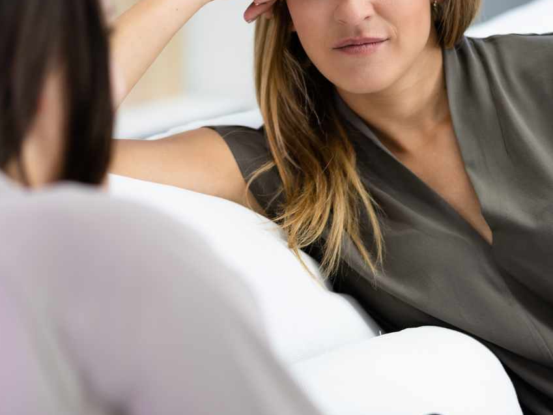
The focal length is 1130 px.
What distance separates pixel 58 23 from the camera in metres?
0.68

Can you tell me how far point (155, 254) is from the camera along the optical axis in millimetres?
586

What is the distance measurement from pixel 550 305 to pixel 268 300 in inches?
13.6

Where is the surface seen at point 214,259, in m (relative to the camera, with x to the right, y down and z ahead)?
(-0.03, 0.03, 0.62)

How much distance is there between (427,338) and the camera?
1157mm

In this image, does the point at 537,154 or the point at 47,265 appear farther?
the point at 537,154

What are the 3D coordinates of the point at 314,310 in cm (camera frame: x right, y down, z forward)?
(4, 11, 122)

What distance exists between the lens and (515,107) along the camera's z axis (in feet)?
4.42

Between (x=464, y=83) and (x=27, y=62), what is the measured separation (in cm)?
81

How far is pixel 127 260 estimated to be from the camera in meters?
0.58

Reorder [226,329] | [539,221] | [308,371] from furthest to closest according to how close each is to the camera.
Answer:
[539,221] > [308,371] > [226,329]

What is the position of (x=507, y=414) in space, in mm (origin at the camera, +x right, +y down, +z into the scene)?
(230, 206, 1140)

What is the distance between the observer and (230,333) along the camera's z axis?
58cm

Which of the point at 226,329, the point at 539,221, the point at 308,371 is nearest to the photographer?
the point at 226,329

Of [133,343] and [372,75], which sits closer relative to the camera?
[133,343]

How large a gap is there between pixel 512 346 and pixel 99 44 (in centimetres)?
74

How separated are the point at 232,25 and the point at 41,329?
3.07 meters

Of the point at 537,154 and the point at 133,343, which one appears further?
the point at 537,154

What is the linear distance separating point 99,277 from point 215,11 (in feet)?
10.1

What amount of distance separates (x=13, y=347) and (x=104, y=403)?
6 centimetres

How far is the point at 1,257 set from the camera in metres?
0.58

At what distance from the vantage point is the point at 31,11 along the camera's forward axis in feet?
2.17

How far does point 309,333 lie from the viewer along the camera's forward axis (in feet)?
3.91
